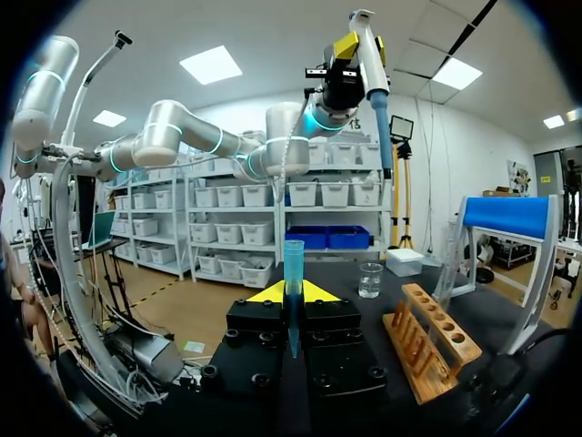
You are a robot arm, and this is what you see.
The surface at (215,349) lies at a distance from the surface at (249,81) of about 293.3 centimeters.
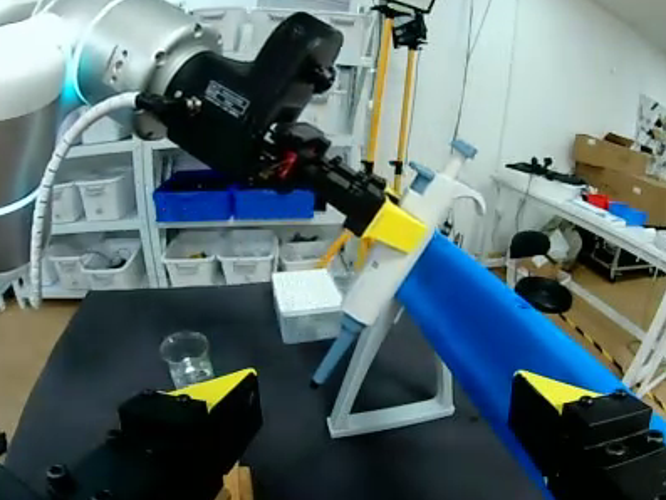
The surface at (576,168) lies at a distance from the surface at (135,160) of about 349.4 centimeters.
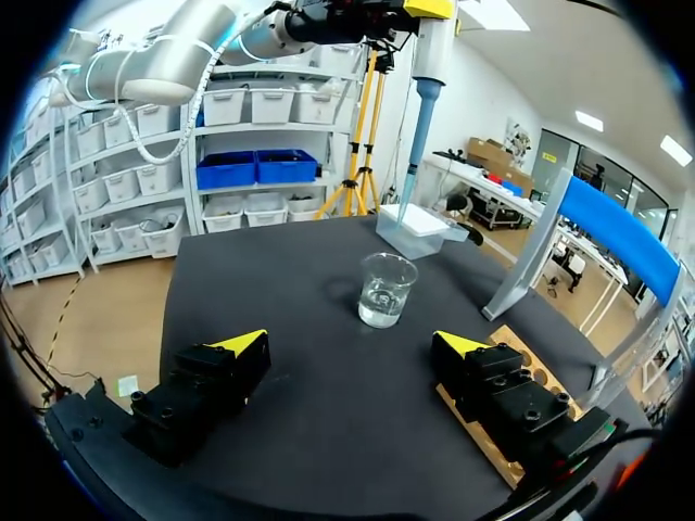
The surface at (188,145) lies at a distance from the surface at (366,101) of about 123.0 centimeters.
